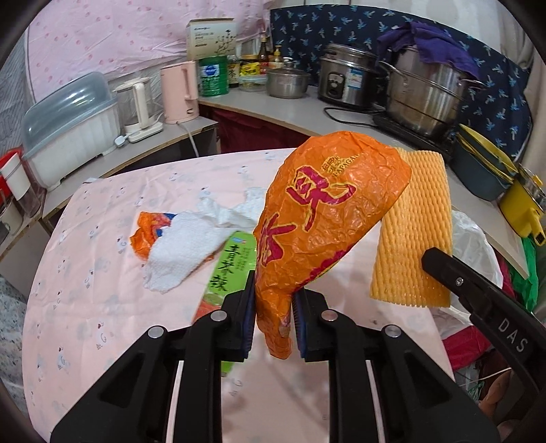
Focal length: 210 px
**Question:** What's the distance from my viewpoint to point x=337, y=115? Use cm.
**Answer:** ~62.4cm

**Question:** How far do you reckon point x=307, y=382 is from point x=337, y=115? Use cm.
**Answer:** ~72.0cm

**Question:** Give me the direct distance from point x=304, y=139 to point x=359, y=115. Use cm.
**Answer:** ~29.1cm

**Question:** How far away does point x=341, y=87 sit from the point where this was shot? Use cm.
**Answer:** ~64.0cm

